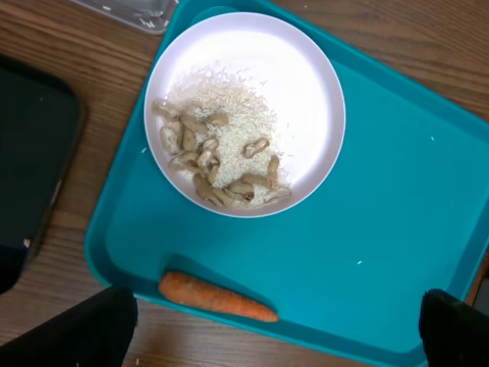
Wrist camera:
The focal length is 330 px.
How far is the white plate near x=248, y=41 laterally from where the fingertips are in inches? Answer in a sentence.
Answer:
The TCP must translate sideways to align with the white plate near x=248, y=41, by 1.1 inches left.
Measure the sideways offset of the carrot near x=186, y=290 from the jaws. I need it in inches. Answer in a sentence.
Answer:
Relative to the jaws, the side-to-side position of the carrot near x=186, y=290 is 3.4 inches left.
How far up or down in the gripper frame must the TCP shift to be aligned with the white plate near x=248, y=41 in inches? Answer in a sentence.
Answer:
The up/down offset of the white plate near x=248, y=41 from the tool axis, in the end effector's frame, is 2.2 inches up.
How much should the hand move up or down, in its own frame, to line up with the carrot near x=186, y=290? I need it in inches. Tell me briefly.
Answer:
The gripper should go 6.0 inches down.
